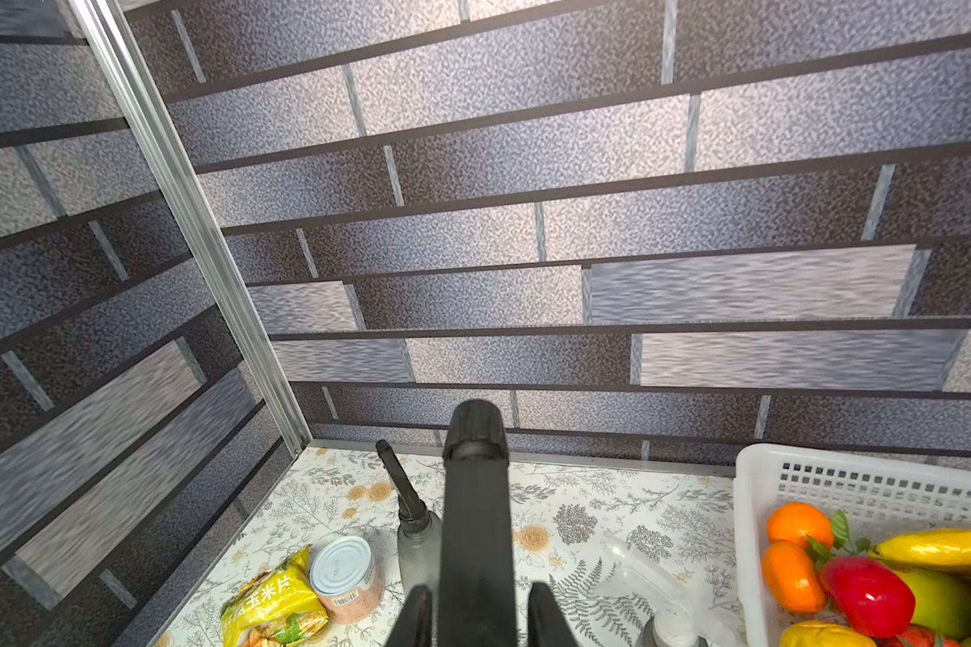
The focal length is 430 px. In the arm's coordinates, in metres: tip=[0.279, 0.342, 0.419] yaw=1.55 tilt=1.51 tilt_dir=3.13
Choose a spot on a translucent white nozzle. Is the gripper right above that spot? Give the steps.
Translucent white nozzle: pixel (676, 593)
Going straight down, the gripper lands at: (478, 609)
Error right in the picture ≈ 0.102 m
Error up in the picture ≈ 0.124 m
Picture right, in the arm's axes = (cos(yaw), sin(yaw)) = (cos(1.55), sin(1.55)) = (0.021, 1.000)
Picture up, in the arm's axes = (-sin(yaw), cos(yaw)) = (-1.000, 0.021)
Move = error right * picture right + error up * picture up = 0.102 * (0.021, 1.000) + 0.124 * (-1.000, 0.021) = (-0.122, 0.105) m
New position = tip + move = (0.279, 0.342) + (-0.122, 0.105) = (0.157, 0.447) m
Distance to move = sqrt((-0.122)^2 + 0.105^2) = 0.161 m
Lined up (within 0.02 m)? 0.161 >= 0.02, so no
